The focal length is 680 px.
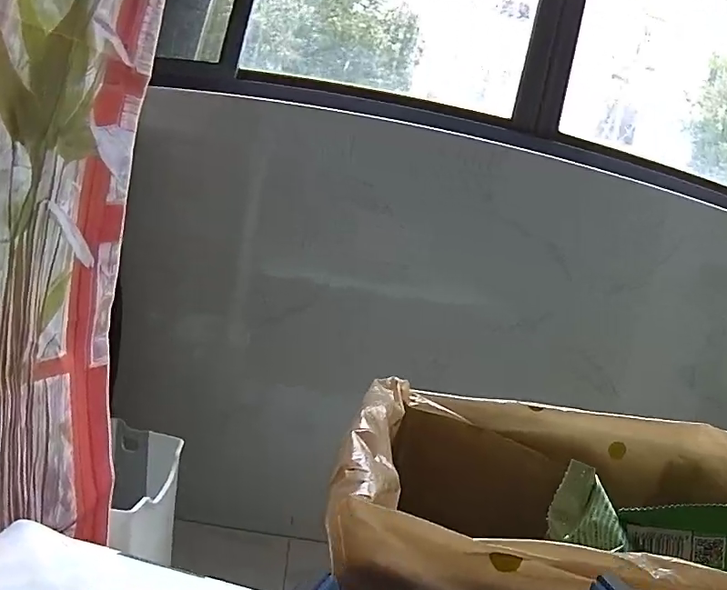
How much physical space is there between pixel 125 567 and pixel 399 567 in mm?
416

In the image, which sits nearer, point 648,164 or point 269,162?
point 269,162

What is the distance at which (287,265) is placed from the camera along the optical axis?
1.47 m

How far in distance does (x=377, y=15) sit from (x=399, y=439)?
4.556ft

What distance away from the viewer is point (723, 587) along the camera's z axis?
0.601 ft

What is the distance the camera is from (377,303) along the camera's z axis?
4.881 feet

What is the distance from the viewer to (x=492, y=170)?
4.748 ft

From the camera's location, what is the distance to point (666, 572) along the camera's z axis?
0.19 m

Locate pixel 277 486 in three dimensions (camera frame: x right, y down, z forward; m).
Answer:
(-0.210, 0.445, 1.556)

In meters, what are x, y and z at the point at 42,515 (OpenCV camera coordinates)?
(-0.355, 0.219, 0.651)

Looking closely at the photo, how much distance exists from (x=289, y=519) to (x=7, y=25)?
1.34 metres

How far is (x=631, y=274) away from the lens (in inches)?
58.41

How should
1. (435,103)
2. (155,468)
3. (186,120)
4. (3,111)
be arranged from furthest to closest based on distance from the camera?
(435,103) > (186,120) > (155,468) > (3,111)

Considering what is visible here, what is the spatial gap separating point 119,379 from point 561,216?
1.06 m

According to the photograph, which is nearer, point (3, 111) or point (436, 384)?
point (3, 111)

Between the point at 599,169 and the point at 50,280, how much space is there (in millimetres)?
1281

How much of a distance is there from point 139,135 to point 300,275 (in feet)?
1.59

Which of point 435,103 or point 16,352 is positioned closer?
point 16,352

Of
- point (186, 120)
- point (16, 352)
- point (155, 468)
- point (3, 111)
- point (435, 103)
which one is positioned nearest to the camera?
point (3, 111)

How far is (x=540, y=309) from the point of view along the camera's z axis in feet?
4.90

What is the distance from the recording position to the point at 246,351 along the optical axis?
4.918ft

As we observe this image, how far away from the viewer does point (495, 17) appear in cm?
153.8

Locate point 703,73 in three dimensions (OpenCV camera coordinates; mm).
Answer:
(849, -618, 1557)
